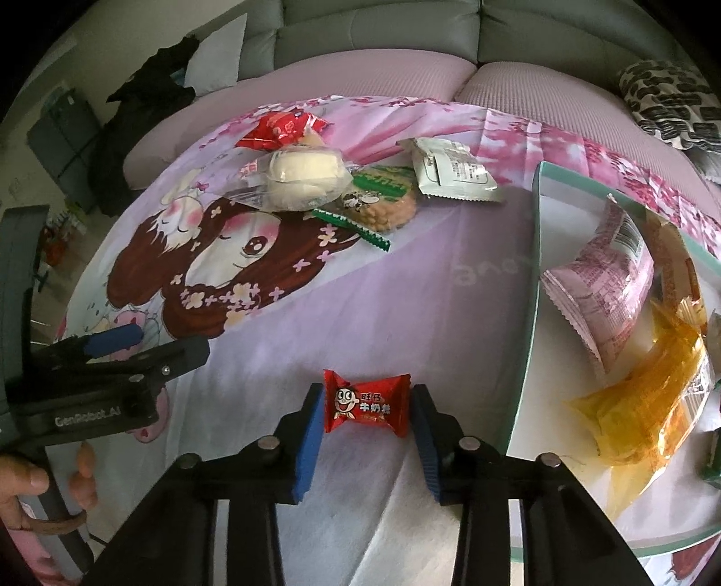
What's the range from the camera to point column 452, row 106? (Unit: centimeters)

about 25.5 cm

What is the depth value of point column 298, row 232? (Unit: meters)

about 0.191 m

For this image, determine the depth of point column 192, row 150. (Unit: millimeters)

about 329 mm

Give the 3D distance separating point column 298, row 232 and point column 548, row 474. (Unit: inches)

about 7.8 in

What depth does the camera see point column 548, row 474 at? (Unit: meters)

about 0.053 m

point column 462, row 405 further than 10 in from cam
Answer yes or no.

no

